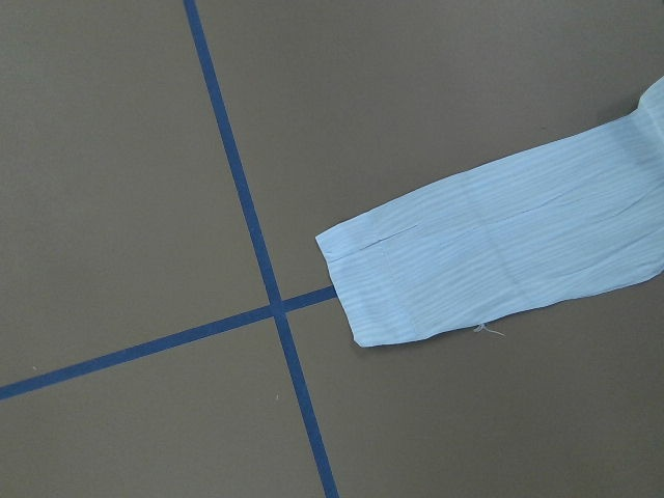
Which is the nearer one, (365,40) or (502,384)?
(502,384)

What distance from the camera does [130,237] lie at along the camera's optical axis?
0.396m

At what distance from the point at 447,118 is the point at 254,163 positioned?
166 millimetres

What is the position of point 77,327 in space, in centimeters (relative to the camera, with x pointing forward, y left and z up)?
(38.9, 20.6, -6.1)

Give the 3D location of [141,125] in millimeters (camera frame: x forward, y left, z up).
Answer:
(406, 160, 107)

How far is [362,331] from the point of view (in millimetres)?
386

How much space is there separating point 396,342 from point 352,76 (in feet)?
0.741

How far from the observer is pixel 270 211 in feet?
1.307

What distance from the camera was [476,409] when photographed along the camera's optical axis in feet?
1.255

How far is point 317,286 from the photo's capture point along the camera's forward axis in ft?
1.288

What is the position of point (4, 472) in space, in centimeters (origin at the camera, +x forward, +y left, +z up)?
(37.7, 25.9, -17.4)

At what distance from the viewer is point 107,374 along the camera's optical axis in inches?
15.16

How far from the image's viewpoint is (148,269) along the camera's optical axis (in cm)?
39.3

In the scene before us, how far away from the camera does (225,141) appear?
40.4 cm

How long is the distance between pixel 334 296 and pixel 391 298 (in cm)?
4.6

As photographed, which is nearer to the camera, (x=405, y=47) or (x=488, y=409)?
(x=488, y=409)

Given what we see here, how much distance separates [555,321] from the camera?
390 millimetres

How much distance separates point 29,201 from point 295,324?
0.796 ft

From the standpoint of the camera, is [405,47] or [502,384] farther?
[405,47]

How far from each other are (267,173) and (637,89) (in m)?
0.322

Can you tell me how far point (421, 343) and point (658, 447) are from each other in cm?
20.3
